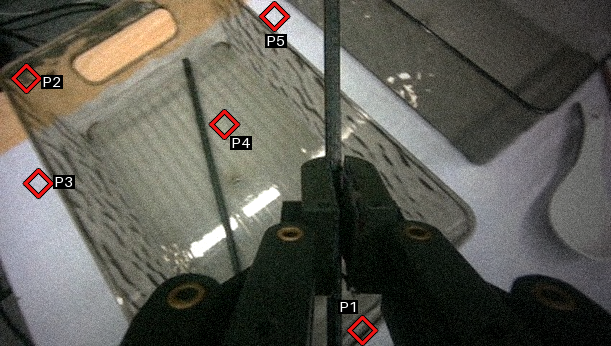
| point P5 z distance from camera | 30.6 centimetres |
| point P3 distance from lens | 25.5 centimetres |
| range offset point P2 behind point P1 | 7.2 centimetres |
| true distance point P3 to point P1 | 27.8 centimetres |
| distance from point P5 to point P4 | 12.8 centimetres |
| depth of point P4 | 26.2 centimetres |
